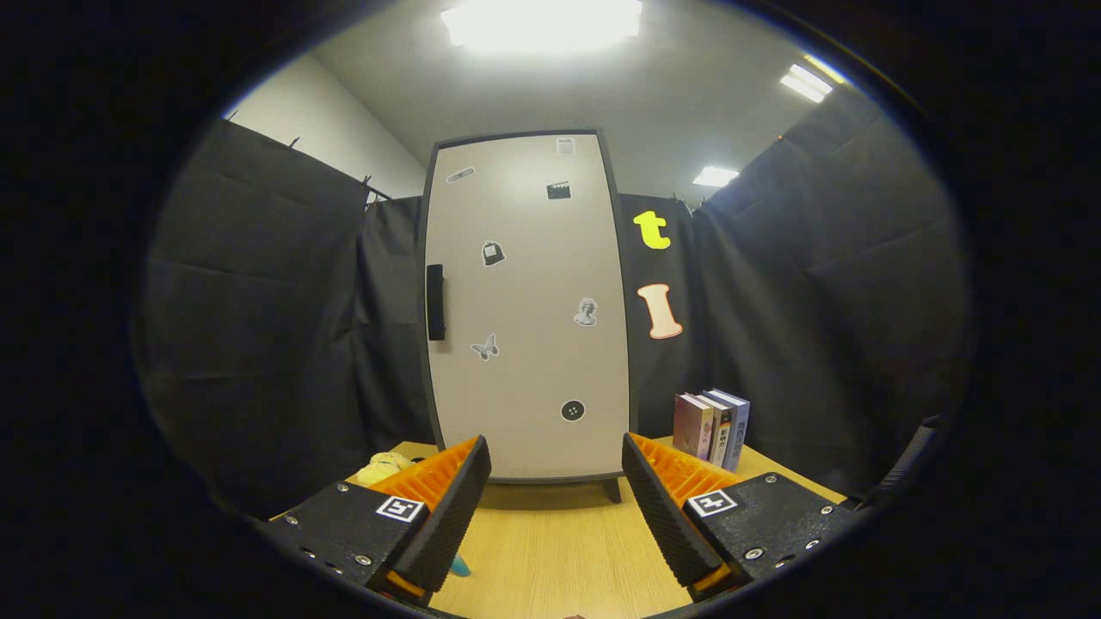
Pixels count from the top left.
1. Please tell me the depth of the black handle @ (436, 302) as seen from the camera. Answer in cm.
41.7 cm
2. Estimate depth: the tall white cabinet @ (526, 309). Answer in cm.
43.1 cm
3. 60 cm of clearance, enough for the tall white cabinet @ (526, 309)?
yes
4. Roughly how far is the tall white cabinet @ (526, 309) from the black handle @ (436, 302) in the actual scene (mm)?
146 mm
